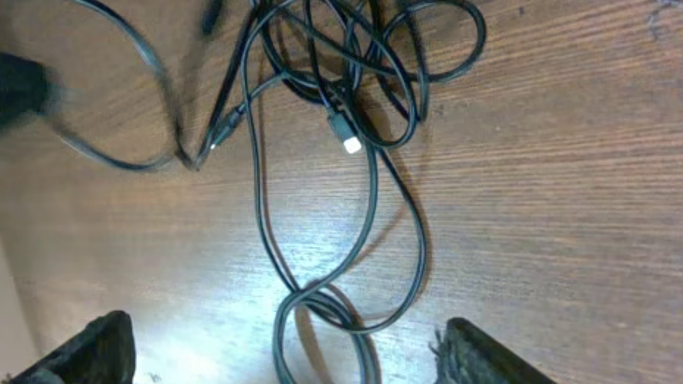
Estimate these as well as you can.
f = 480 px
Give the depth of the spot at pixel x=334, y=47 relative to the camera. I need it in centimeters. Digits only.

25

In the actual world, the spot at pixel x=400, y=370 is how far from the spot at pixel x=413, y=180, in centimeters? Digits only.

12

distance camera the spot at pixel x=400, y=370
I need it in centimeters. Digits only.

29

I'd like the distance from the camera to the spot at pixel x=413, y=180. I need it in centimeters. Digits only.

25

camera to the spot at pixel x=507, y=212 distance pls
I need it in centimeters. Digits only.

22

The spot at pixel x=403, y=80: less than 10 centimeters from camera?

No

